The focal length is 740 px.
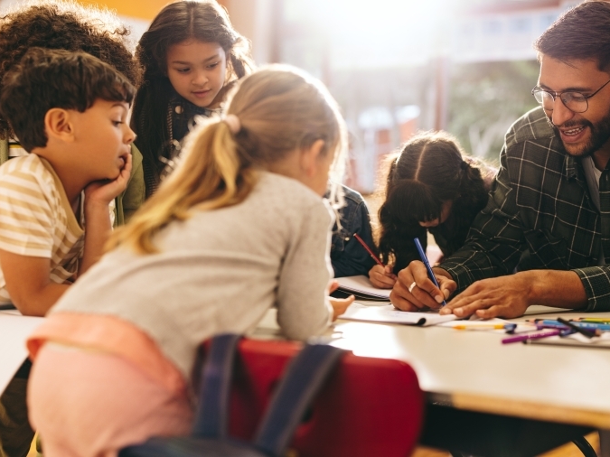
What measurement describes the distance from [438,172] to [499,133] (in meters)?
2.74

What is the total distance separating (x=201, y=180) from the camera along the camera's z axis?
1.22m

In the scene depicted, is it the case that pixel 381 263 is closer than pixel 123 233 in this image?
No

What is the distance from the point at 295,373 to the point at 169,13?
1609 millimetres

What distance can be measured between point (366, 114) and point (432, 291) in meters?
3.61

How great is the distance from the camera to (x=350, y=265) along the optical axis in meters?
2.27

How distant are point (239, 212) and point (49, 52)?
75 cm

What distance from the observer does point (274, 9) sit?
5.33m

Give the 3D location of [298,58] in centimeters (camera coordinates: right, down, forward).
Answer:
(-4, -122, 532)

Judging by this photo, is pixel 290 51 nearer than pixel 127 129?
No

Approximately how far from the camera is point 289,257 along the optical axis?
3.99 ft

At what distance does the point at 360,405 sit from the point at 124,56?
1.27 meters

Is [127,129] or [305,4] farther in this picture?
[305,4]

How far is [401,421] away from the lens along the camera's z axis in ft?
2.89

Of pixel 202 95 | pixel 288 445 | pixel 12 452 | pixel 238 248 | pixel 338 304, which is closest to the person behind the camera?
pixel 288 445

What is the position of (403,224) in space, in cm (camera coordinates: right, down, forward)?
(29, -1, 218)

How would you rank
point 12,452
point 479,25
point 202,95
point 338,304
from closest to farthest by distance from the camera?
point 338,304, point 12,452, point 202,95, point 479,25

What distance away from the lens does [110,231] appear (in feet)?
5.37

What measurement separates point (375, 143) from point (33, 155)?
12.4ft

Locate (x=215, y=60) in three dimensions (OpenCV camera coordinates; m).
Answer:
(-0.27, -0.50, 2.23)

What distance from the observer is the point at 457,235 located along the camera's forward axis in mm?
2237

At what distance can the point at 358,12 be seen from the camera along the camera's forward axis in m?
5.09

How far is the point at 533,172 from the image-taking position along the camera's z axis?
7.00 feet
